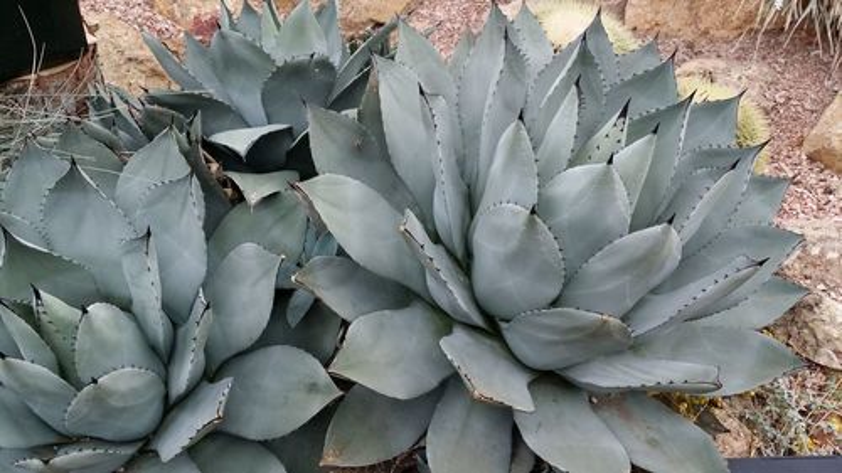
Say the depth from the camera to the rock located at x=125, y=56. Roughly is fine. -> 3.7 metres.
